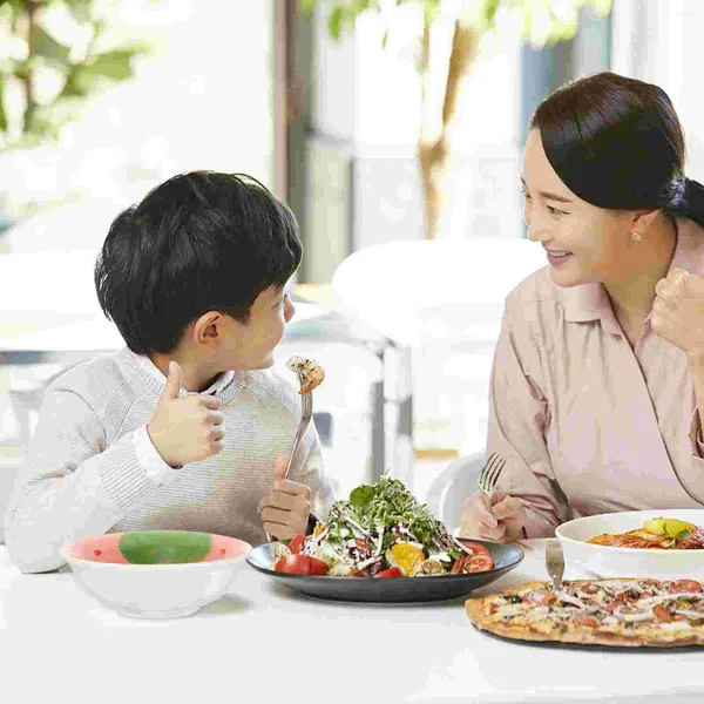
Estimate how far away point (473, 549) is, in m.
2.255
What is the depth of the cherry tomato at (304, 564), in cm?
218.4
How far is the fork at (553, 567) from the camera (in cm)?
212.2
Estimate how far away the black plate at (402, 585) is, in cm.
214.7
